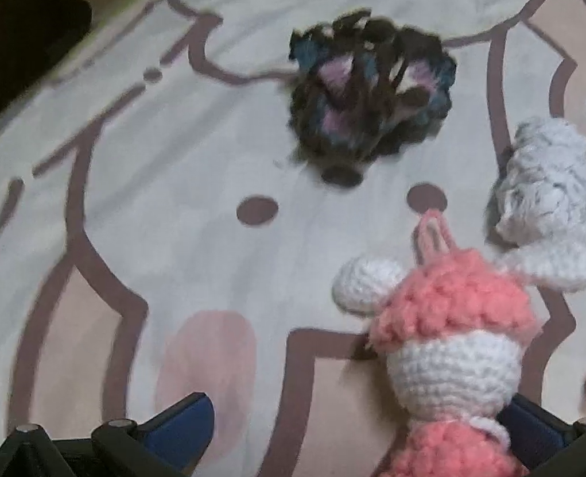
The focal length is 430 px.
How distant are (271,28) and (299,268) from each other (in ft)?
0.666

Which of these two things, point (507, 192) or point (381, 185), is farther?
point (381, 185)

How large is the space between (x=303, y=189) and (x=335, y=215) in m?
0.022

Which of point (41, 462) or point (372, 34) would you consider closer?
point (41, 462)

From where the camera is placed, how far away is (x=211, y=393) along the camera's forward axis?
0.502ft

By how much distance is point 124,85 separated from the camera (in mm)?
268

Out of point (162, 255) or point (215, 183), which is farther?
point (215, 183)

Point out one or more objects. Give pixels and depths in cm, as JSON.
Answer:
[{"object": "dark crochet flower", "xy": [368, 91], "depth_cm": 18.2}, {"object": "pink crochet doll", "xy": [448, 366], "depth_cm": 11.0}, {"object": "cartoon-print blanket", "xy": [98, 200], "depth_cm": 21.0}]

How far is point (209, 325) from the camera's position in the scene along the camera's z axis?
0.170 m

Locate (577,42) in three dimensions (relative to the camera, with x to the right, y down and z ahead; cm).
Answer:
(22.9, -17.8, 27.7)

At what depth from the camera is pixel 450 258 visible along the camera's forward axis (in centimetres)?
12.8

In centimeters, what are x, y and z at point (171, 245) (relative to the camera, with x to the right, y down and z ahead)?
(-5.6, 0.2, 19.3)

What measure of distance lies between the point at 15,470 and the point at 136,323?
10.2 centimetres

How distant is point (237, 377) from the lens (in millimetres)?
156

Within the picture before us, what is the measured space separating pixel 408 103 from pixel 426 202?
0.159 ft

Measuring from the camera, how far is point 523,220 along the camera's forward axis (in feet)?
0.528

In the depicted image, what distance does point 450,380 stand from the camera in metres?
0.109

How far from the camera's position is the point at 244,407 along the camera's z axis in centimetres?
14.9
